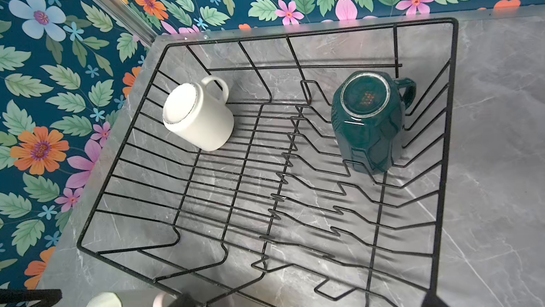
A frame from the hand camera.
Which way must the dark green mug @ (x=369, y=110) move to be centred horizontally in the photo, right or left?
left
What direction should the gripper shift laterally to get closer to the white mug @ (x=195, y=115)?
left
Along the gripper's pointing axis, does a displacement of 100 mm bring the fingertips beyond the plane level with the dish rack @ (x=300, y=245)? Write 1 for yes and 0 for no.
0
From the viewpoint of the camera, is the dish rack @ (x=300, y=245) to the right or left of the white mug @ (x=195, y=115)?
right
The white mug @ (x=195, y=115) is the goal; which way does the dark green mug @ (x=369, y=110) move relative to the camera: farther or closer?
farther
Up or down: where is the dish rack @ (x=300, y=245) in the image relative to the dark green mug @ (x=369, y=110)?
down
